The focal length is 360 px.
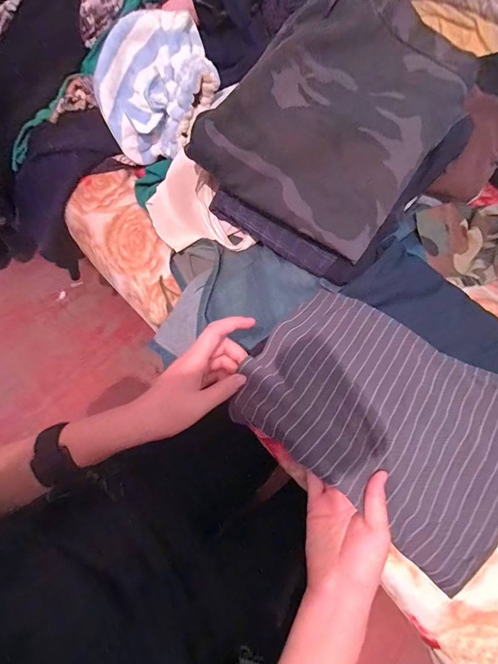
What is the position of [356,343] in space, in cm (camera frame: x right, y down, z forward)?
(13.6, 1.5, 45.2)

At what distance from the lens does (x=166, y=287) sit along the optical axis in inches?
23.37

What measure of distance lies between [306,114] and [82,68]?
459mm

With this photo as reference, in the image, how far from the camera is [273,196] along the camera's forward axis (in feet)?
1.557

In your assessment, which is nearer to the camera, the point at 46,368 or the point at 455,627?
the point at 455,627

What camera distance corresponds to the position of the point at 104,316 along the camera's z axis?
1307mm

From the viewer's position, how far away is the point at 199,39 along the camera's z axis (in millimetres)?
605

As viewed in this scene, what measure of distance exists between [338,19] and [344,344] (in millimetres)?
426

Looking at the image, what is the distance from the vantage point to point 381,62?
0.476 meters

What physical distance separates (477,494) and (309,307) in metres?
0.285

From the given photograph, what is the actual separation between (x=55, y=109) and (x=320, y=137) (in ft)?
1.685

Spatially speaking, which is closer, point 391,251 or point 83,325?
point 391,251

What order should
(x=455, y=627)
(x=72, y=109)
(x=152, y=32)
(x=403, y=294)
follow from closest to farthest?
(x=455, y=627) < (x=403, y=294) < (x=152, y=32) < (x=72, y=109)

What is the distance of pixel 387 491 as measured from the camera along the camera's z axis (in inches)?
13.95

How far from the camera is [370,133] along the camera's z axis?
0.463 m

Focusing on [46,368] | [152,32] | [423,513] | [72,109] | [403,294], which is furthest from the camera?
[46,368]

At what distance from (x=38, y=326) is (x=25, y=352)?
0.336ft

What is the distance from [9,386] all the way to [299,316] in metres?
1.159

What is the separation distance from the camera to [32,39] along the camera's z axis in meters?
0.669

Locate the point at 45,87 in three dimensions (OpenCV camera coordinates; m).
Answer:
(-0.394, -0.474, 0.721)

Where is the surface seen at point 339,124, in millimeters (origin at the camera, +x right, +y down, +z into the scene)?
(117, -265, 463)

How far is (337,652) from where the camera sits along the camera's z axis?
0.970ft

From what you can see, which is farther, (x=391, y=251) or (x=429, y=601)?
(x=391, y=251)
